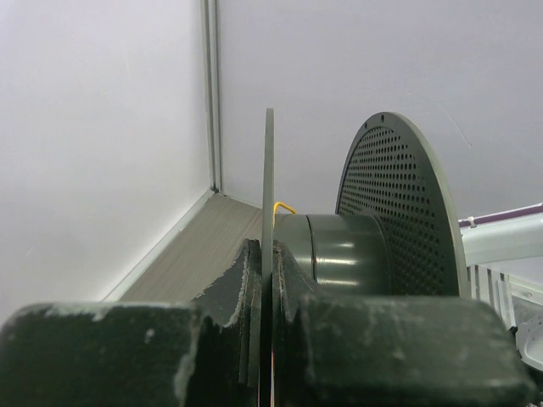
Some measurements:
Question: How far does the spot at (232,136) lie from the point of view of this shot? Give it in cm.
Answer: Looking through the camera, the spot at (232,136) is about 90.4 centimeters away.

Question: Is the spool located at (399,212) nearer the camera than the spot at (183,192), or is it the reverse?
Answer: When the spool located at (399,212) and the spot at (183,192) are compared by distance to the camera, the closer is the spool located at (399,212).

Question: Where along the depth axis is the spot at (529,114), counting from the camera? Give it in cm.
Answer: The distance from the camera to the spot at (529,114) comes out to 60.2 centimeters.

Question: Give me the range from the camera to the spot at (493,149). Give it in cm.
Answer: In camera coordinates, the spot at (493,149) has a depth of 66.0 centimeters.

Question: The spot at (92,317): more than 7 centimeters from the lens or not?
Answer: no

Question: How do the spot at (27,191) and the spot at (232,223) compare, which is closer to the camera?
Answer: Comparing the spot at (27,191) with the spot at (232,223), the nearer to the camera is the spot at (27,191).

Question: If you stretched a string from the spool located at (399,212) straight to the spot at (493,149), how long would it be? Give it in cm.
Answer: The Euclidean distance from the spool located at (399,212) to the spot at (493,149) measures 64.3 centimeters.

